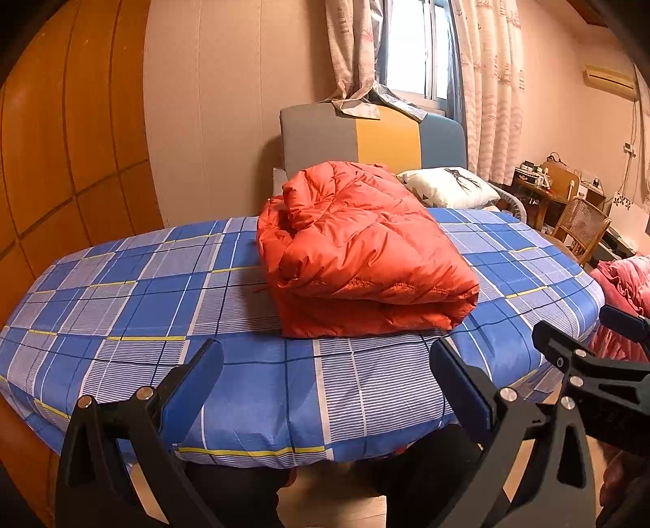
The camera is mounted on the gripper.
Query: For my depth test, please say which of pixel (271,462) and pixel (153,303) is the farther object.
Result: Pixel (153,303).
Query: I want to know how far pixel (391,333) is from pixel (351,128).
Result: That's roughly 1157 millimetres.
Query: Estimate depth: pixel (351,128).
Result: Around 1129 millimetres.
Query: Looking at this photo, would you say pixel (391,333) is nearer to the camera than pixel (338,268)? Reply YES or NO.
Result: NO
